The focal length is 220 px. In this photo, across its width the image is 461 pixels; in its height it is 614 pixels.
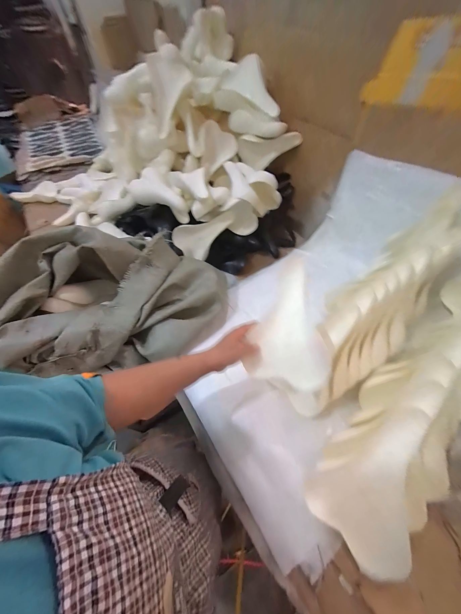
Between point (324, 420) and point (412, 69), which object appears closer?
point (324, 420)

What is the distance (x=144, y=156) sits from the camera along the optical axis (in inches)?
42.69

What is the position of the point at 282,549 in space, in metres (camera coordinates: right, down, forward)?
(0.094, 0.444, 0.409)

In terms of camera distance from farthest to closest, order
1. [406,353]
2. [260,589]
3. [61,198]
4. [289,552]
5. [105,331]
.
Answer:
[61,198], [260,589], [105,331], [406,353], [289,552]

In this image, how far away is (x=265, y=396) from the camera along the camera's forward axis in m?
0.544

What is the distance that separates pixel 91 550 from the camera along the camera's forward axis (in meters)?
0.160

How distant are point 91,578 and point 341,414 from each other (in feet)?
1.553

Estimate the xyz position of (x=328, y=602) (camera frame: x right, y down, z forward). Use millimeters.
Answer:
(160, 484, 366)

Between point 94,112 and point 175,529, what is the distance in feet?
9.722

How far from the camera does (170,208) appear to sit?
0.947 meters

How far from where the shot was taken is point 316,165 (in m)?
1.001

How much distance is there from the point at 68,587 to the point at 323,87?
68.03 inches

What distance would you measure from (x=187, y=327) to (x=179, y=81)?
1024 mm

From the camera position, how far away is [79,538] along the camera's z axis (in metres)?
0.160

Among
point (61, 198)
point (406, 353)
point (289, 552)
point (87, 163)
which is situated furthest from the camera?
point (87, 163)

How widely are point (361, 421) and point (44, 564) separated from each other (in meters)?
0.491

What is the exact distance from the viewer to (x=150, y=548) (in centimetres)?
20.1

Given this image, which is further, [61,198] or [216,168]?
[61,198]

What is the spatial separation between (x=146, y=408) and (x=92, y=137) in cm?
213.4

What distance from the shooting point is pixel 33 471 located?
17.3 cm

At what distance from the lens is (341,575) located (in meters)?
0.376

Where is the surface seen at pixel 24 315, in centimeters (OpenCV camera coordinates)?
(-56.9, 2.3, 62.1)

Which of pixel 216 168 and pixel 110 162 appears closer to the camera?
pixel 216 168
